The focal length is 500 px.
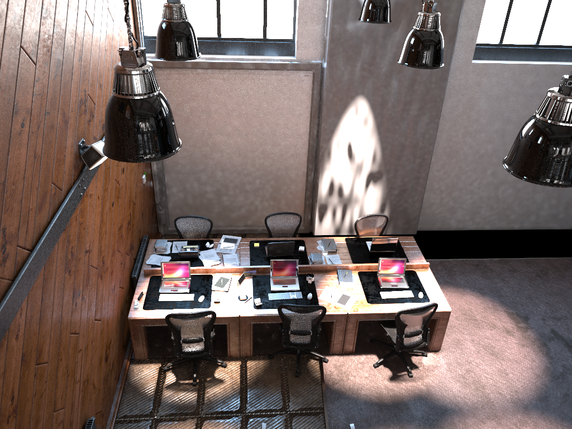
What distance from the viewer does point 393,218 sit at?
8856mm

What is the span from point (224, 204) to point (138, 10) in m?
3.41

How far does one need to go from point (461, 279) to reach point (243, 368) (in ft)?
13.1

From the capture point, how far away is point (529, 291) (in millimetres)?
7958

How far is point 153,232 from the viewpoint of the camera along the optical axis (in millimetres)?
8425

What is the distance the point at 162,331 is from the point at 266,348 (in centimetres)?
148

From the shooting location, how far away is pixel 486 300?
7742 millimetres

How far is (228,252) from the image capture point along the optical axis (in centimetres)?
731

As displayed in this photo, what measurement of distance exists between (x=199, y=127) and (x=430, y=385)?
5.15m

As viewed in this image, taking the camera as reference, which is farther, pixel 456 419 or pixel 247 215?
pixel 247 215

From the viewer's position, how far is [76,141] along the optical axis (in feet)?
15.0

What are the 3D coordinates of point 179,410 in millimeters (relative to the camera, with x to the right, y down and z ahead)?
(-1259, 2311, 5831)

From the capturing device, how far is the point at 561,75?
26.4 feet

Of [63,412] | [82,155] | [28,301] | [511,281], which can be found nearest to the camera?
[28,301]

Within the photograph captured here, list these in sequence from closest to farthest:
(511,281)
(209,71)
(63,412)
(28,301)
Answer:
(28,301) → (63,412) → (209,71) → (511,281)

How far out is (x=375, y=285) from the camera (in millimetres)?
6791

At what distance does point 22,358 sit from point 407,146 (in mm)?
6423

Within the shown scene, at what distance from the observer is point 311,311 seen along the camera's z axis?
19.4 feet

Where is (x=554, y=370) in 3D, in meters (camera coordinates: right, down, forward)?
(3.56, 2.07, 6.57)

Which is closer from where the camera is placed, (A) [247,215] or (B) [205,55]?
(B) [205,55]

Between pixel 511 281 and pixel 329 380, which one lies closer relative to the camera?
pixel 329 380

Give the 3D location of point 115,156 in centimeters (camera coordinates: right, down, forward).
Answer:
(-94, -32, 274)

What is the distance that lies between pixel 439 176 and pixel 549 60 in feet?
8.30
